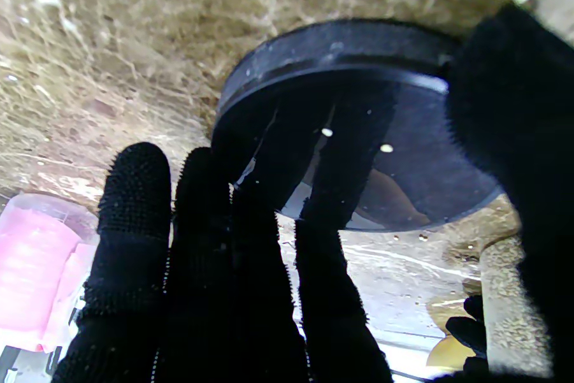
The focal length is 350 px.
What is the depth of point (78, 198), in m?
0.21
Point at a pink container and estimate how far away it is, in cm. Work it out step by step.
Pixel: (13, 302)
Edges: (0, 341), (41, 195)
Apparent size = √((41 - 0)² + (341 - 195)²) = 152 px
Real size ≈ 8.1 cm
Distance = focal length × real size / apparent size = 350 × 8.1 / 152 = 18.7 cm
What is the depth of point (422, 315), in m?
0.34
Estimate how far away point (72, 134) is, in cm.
13.9
